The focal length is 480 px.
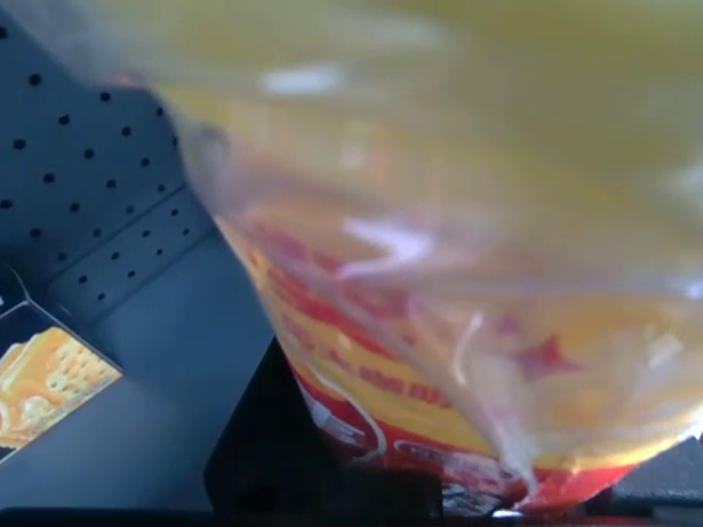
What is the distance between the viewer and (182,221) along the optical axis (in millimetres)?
395

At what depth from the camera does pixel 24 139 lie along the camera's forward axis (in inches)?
10.99

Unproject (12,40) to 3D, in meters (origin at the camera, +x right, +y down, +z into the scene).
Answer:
(-0.164, -0.108, 0.250)

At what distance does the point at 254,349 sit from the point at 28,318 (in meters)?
0.151

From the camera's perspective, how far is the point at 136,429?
1.141 feet

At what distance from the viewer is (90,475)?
33.1 cm

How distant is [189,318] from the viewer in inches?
15.44

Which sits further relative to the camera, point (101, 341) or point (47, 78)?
point (101, 341)

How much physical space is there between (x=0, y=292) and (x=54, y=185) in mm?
70

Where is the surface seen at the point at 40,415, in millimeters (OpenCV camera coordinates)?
(-203, 100, 333)

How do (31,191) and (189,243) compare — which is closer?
(31,191)

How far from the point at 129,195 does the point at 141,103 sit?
0.066m

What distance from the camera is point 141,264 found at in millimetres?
391

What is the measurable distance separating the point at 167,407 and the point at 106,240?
12.7 centimetres

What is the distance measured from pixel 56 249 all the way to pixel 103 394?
0.108 meters

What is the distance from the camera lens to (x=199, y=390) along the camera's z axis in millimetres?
367

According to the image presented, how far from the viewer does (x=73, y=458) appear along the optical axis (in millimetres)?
336

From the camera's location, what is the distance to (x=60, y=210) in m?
0.318

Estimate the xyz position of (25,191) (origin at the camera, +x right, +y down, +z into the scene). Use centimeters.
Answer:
(-18.7, -4.2, 29.6)

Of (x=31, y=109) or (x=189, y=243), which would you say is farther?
(x=189, y=243)

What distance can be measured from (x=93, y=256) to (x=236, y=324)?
11.1cm
